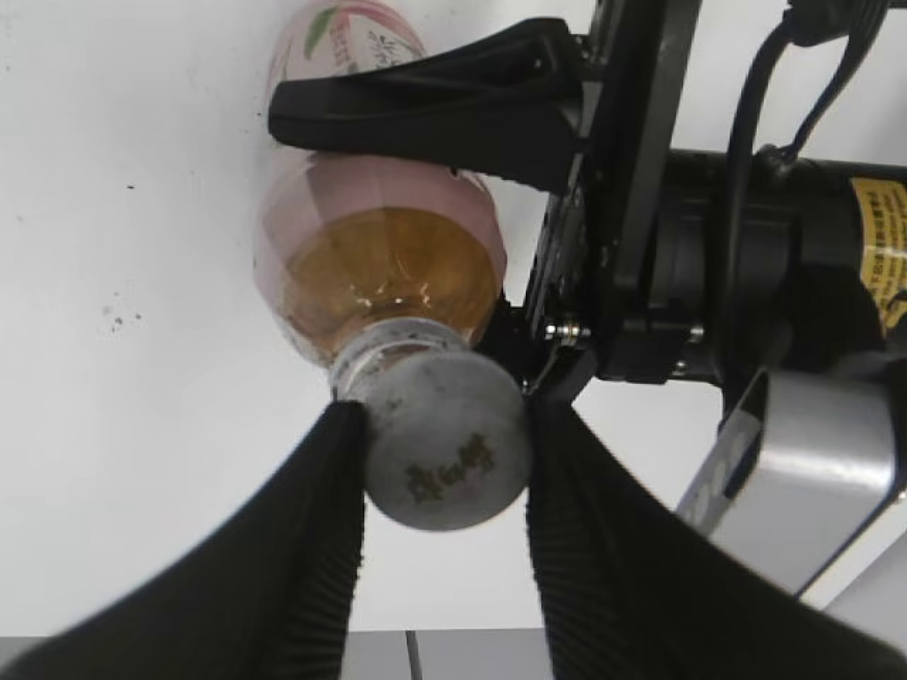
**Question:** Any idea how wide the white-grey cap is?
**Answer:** 2.6 centimetres

